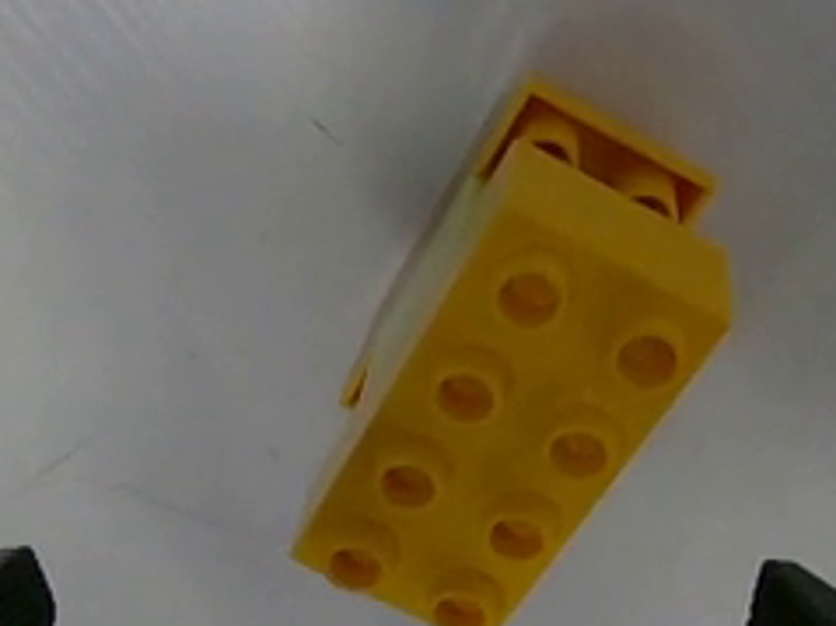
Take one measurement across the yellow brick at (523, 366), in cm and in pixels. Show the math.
Real span ≈ 7.5 cm
Opposite edges: (385, 603), (654, 145)
Span in the image = √((654 - 385)² + (603 - 145)²) = 531 px
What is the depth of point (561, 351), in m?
0.167
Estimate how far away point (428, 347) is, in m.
0.168
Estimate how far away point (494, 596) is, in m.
0.189
